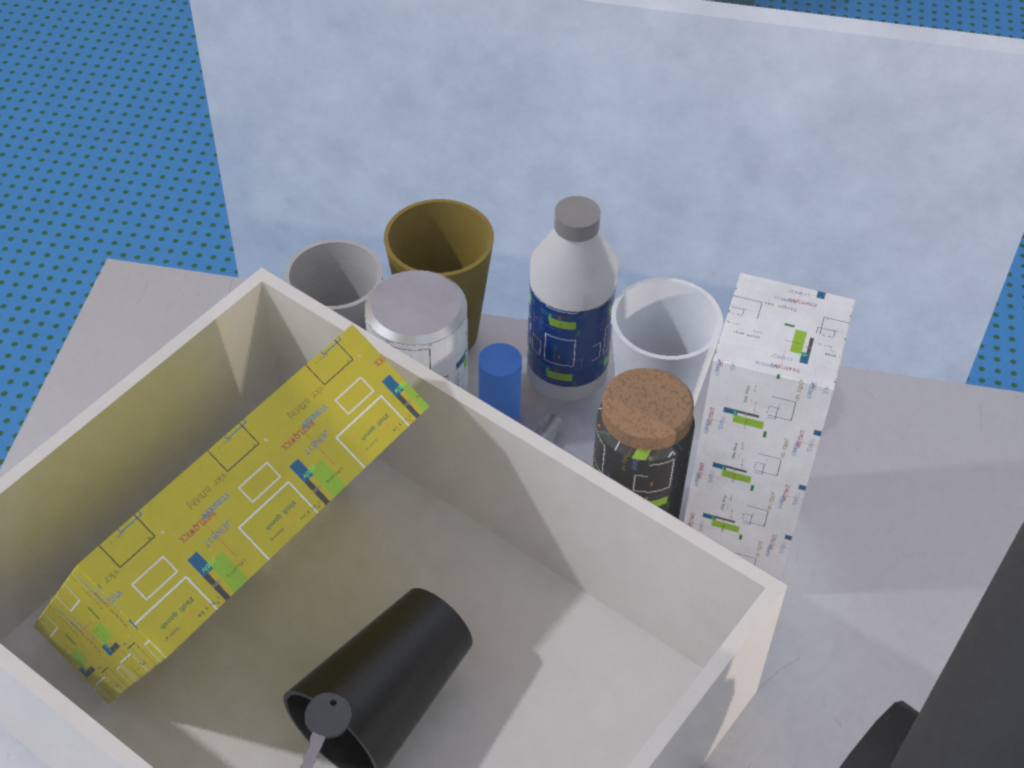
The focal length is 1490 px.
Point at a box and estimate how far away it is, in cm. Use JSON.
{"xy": [227, 515], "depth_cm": 79.9}
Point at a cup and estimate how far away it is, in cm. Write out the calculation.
Position in the image: (385, 678)
Edges: (351, 639), (418, 720)
Apparent size = √((418 - 351)² + (720 - 639)²) = 105 px
Actual size ≈ 6.0 cm
Distance = focal length × actual size / apparent size = 1490 × 6.0 / 105 = 85.1 cm
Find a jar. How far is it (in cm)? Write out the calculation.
Position in the image: (646, 435)
Edges: (595, 431), (690, 448)
Apparent size = √((690 - 595)² + (448 - 431)²) = 97 px
Actual size ≈ 5.8 cm
Distance = focal length × actual size / apparent size = 1490 × 5.8 / 97 = 89.1 cm
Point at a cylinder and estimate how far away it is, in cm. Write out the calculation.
Position in the image: (501, 378)
Edges: (478, 382), (520, 382)
Apparent size = 520 - 478 = 42 px
Actual size ≈ 2.9 cm
Distance = focal length × actual size / apparent size = 1490 × 2.9 / 42 = 102.9 cm
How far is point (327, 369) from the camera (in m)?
0.852
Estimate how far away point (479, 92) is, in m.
1.291
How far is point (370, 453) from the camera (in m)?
0.846
